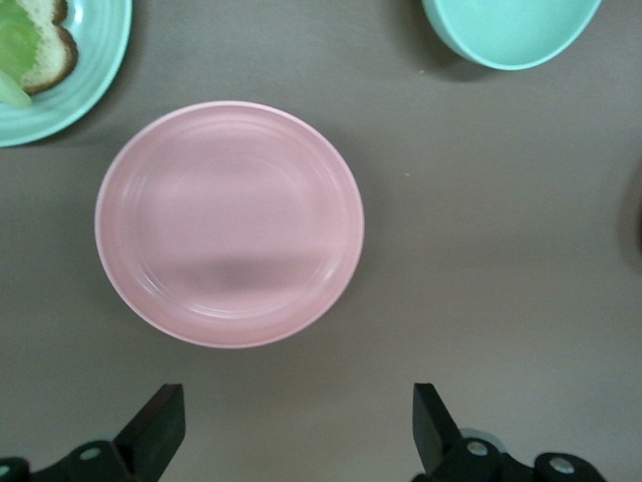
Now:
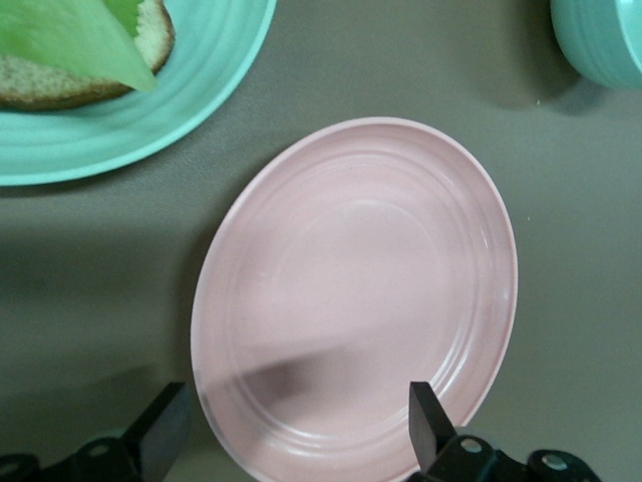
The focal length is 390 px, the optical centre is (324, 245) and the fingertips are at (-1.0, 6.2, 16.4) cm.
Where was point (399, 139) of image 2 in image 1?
[252, 113]
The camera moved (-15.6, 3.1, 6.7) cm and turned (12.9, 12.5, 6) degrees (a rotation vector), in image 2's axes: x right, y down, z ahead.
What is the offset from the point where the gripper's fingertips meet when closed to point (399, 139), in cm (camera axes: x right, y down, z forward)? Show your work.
Same point in image 1: (252, 113)
Lens distortion: small
With the camera's turn undone = (252, 113) rotated by (-12.9, -12.5, -6) degrees = (155, 213)
Shift in x = 155 − 399 = -244 px
Pixels from centre = 155 − 324 = -169 px
Depth = (focal length × move right − pixels from centre × move ahead) / shift = (390 × (-15.6) − (-169) × 6.7) / (-244) = (-6084 − (-1132.3)) / (-244) = -4951.7 / (-244) = 20.3 cm
Right of the camera = (x − centre x) × depth / focal length = (399 − 324) × 20.3 / 390 = 3.9 cm
Down from the camera = (y − centre y) × depth / focal length = (139 − 245) × 20.3 / 390 = -5.5 cm
Offset = (right, down, depth) − fingertips = (3.9, -5.5, 20.3) − (-1.0, 6.2, 16.4) = (4.9, -11.7, 3.9) cm
Would the fingertips close on that exact spot? no
